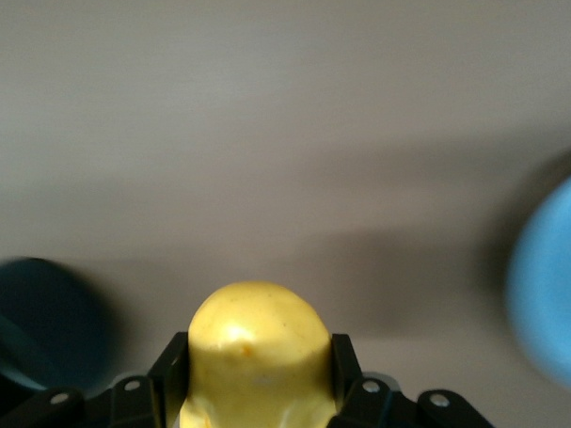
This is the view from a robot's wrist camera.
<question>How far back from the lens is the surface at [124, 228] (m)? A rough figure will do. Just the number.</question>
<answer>0.31</answer>
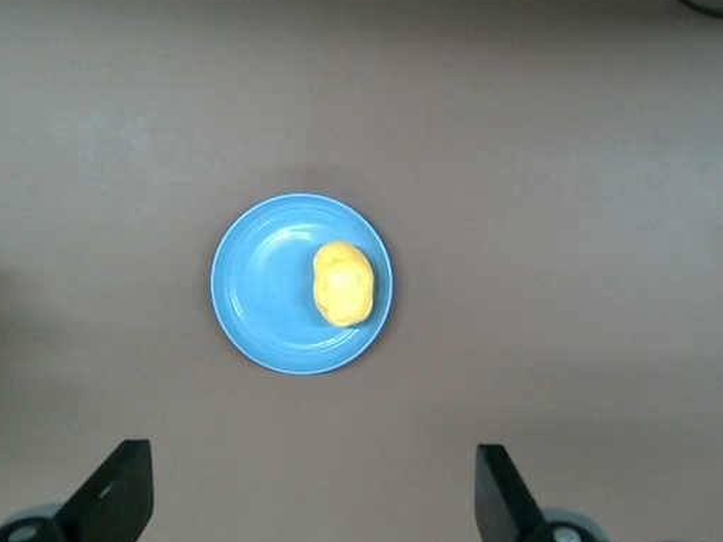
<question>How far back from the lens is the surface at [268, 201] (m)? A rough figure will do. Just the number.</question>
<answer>0.60</answer>
